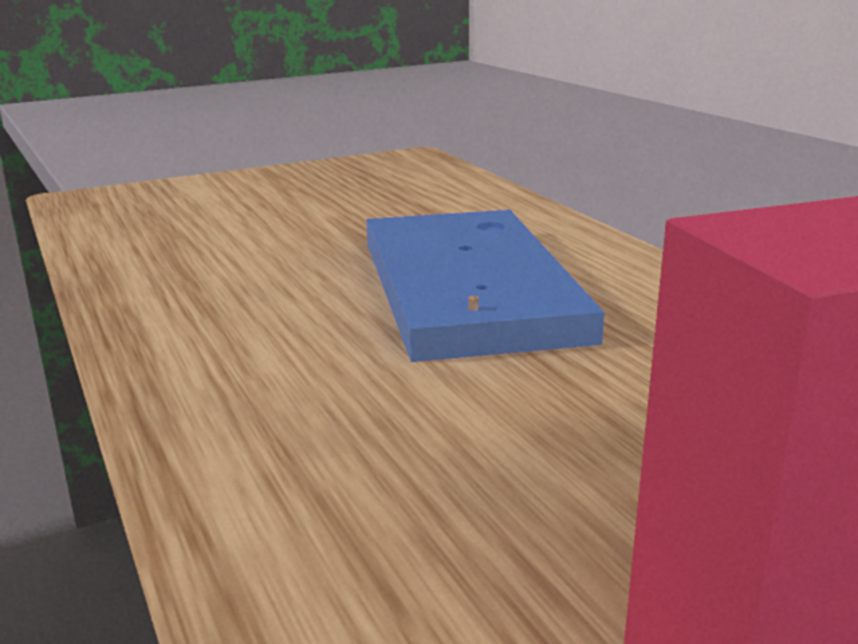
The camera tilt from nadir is 66 deg.
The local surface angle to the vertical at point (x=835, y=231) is 90 deg.
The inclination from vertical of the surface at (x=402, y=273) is 90 deg.
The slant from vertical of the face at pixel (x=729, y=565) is 0 deg.
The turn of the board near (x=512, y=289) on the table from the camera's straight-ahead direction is 10 deg.
